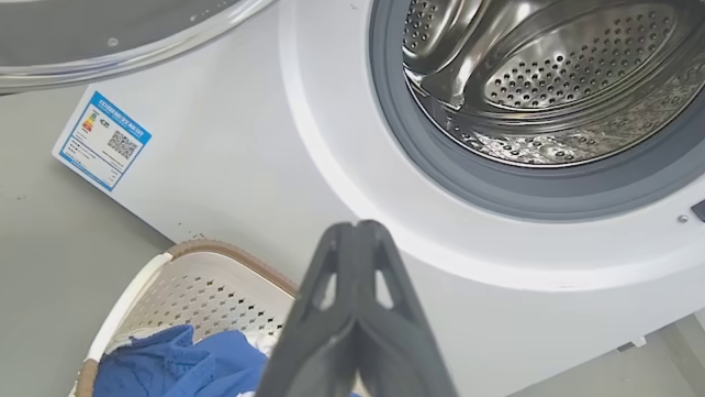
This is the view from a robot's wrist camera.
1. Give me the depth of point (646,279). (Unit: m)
0.530 m
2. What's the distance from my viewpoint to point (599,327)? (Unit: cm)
57.8 cm
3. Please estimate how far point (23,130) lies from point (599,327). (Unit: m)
0.694 m
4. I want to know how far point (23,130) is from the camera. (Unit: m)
0.640 m
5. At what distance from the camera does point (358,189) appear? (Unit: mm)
560 mm
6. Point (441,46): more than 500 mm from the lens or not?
yes
